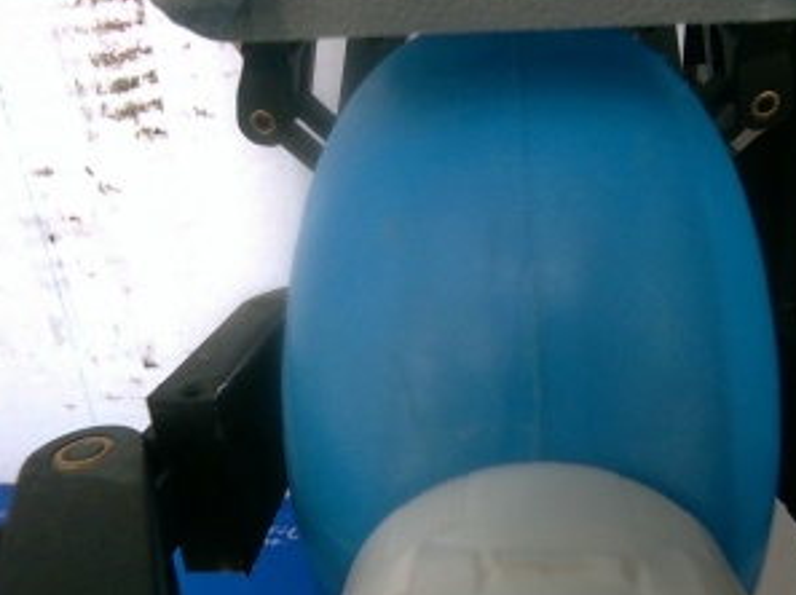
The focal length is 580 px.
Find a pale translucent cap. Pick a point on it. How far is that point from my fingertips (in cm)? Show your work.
Where the fingertips would meet: pixel (508, 342), depth: about 11.4 cm
Pale translucent cap: pixel (534, 542), depth: about 5.0 cm
Forward = object depth - fingertip depth = 5.0 - 11.4 = -6.4 cm
Right of the fingertips: about -0.3 cm
Down from the fingertips: about 1.3 cm
Straight-line distance = sqrt(forward^2 + right^2 + down^2) = sqrt((-6.4)^2 + (-0.3)^2 + 1.3^2) = 6.5 cm
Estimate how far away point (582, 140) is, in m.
0.07
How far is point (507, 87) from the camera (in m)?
0.07
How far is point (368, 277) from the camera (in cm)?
6.6
